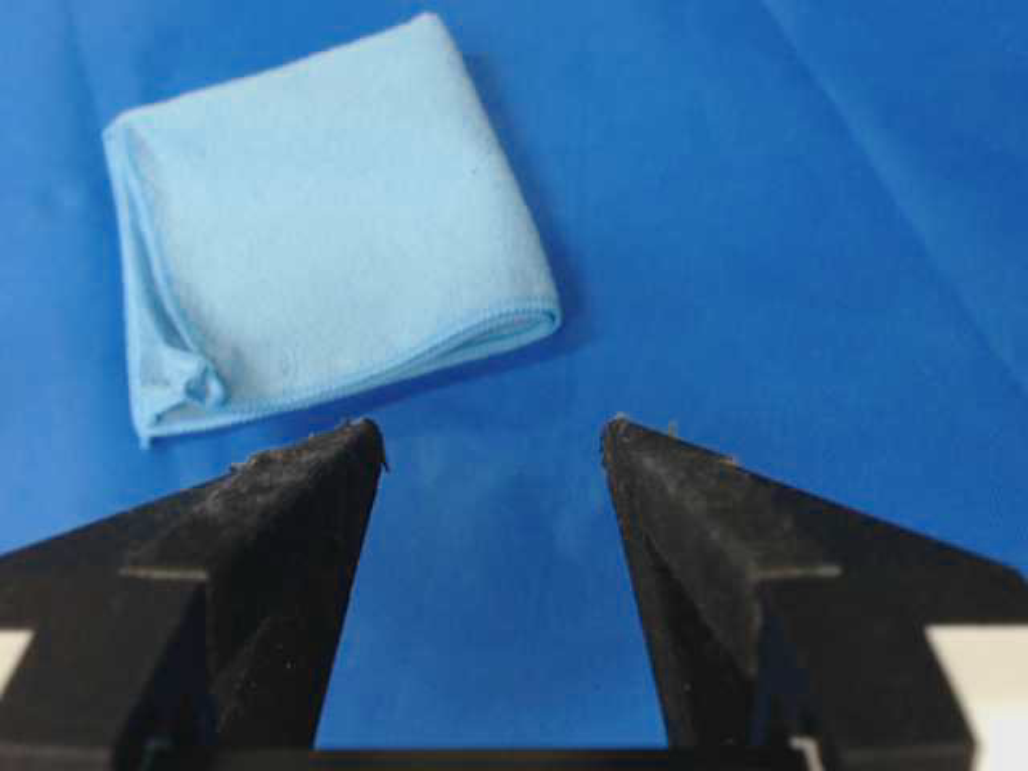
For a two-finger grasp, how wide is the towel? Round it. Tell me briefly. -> That'd be about 14 centimeters.
